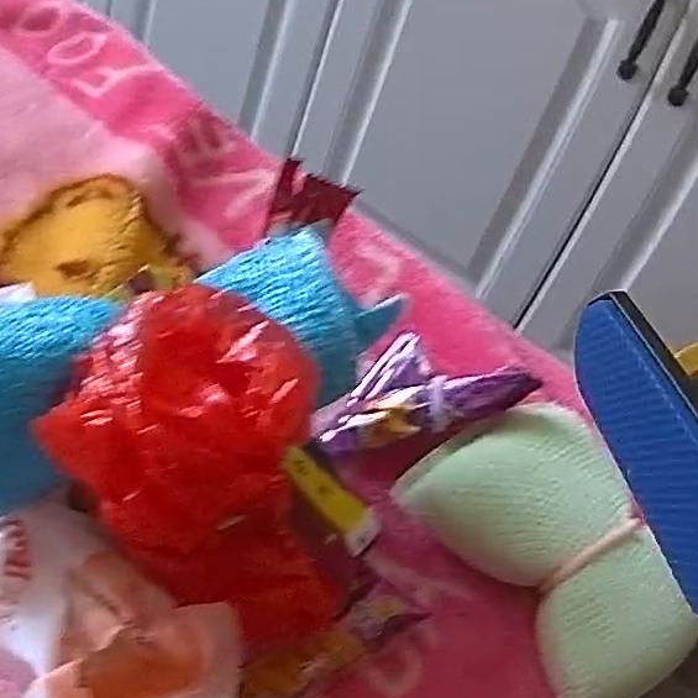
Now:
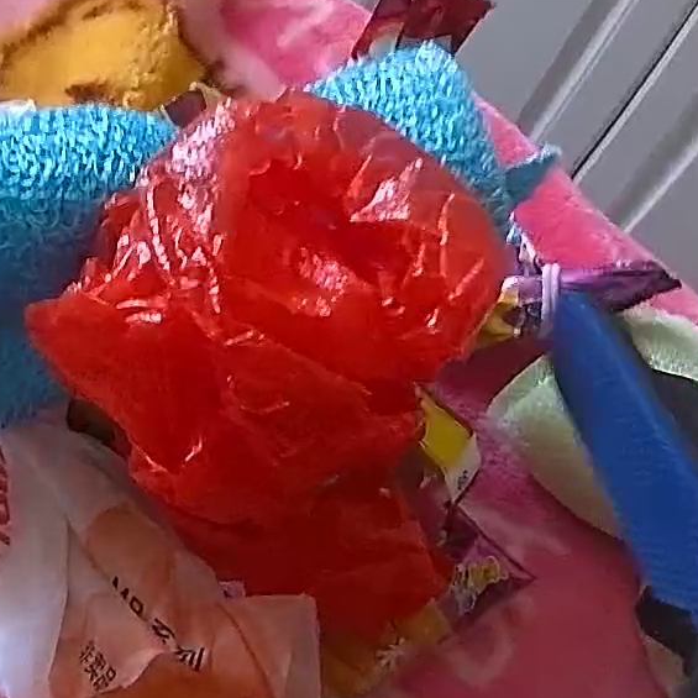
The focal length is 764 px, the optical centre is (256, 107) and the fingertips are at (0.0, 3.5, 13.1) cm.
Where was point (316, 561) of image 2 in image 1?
[233, 583]
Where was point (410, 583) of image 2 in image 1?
[306, 603]
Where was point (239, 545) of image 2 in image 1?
[174, 568]
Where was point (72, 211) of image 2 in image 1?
[57, 364]
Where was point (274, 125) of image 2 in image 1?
[175, 306]
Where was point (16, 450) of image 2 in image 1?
[33, 521]
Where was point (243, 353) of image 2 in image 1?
[152, 439]
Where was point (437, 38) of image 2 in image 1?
[315, 223]
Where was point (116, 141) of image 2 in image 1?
[85, 318]
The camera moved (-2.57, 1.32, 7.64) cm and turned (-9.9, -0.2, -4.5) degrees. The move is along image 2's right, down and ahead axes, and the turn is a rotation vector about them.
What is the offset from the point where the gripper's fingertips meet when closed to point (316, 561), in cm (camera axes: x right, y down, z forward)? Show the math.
Same point in image 1: (233, 583)
Lens distortion: too large to triangulate
Depth ≈ 12.0 cm
Right of the camera ≈ 1.1 cm
Down from the camera ≈ 8.2 cm
From the fingertips = (right, down, depth) - fingertips = (1.1, 8.2, 12.0) - (0.0, 3.5, 13.1) = (1.1, 4.7, -1.1) cm
Would the fingertips close on that exact spot? no
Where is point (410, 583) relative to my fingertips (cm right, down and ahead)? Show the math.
Same point in image 1: (306, 603)
Lens distortion: too large to triangulate
Depth ≈ 12.9 cm
Right of the camera ≈ 3.1 cm
Down from the camera ≈ 9.6 cm
From the fingertips = (right, down, depth) - fingertips = (3.1, 9.6, 12.9) - (0.0, 3.5, 13.1) = (3.1, 6.1, -0.2) cm
Would the fingertips close on that exact spot? no
